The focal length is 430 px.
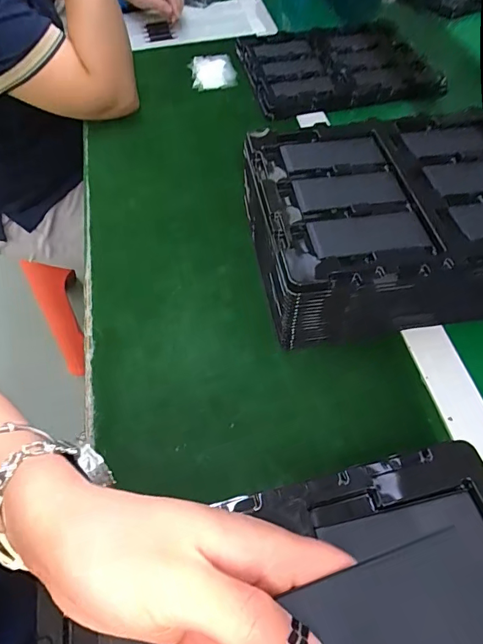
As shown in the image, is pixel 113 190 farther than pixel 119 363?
Yes

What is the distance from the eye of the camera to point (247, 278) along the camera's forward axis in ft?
1.494

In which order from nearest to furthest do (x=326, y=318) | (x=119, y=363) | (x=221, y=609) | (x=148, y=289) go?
(x=221, y=609), (x=326, y=318), (x=119, y=363), (x=148, y=289)

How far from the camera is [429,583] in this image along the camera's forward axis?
0.805 ft

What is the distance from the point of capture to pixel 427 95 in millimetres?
629

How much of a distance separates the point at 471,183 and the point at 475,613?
0.345 meters

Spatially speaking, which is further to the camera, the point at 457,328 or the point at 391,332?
the point at 457,328

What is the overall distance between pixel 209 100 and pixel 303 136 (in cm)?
26.0

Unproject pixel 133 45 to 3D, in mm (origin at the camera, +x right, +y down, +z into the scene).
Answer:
(-189, -485, 761)

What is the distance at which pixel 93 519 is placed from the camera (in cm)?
17.0

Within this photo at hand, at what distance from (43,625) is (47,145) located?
639 millimetres

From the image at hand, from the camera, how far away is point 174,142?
60.2cm

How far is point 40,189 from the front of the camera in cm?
74.2

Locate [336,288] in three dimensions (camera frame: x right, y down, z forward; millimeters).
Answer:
(77, -27, 348)

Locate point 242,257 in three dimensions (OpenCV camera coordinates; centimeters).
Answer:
(0.1, -7.0, 47.1)

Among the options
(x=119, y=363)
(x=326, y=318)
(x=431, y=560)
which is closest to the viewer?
(x=431, y=560)

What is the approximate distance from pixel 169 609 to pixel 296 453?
22.8 cm

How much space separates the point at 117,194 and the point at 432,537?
1.590ft

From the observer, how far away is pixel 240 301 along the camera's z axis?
0.445m

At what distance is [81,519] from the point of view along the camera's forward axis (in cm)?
17.1

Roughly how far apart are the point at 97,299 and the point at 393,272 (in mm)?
292

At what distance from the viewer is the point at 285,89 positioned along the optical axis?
2.105ft

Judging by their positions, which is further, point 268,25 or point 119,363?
point 268,25
